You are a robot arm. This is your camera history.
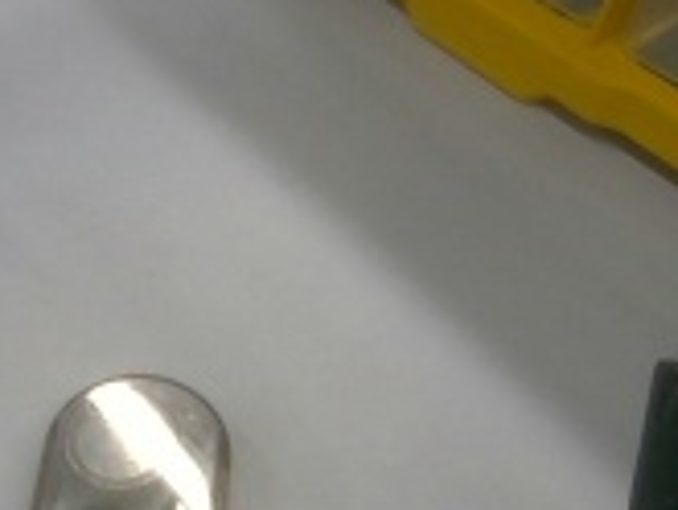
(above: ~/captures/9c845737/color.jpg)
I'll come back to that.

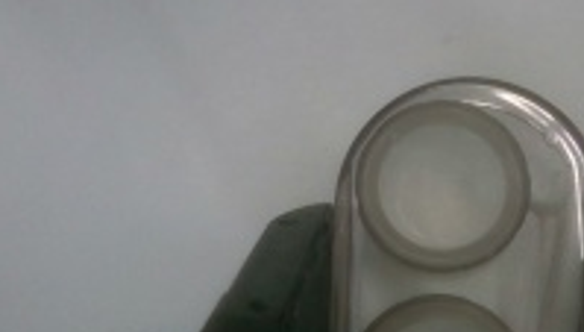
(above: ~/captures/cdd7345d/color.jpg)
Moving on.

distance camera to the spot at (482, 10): 165 millimeters
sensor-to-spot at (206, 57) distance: 172 millimeters
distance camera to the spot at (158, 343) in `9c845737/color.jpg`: 227 millimeters
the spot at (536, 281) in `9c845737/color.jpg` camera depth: 262 millimeters
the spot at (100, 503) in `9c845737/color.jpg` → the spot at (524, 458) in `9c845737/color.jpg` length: 103 millimeters
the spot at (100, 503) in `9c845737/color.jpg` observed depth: 177 millimeters
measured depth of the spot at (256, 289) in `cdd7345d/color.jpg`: 75 millimeters
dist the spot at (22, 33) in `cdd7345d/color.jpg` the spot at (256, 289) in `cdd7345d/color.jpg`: 134 millimeters
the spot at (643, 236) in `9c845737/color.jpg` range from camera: 279 millimeters
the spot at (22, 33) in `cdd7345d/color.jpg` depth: 183 millimeters
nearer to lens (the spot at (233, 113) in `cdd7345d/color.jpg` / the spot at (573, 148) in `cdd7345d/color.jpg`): The spot at (573, 148) in `cdd7345d/color.jpg`
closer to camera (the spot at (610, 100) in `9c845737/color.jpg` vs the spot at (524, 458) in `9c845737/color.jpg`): The spot at (524, 458) in `9c845737/color.jpg`
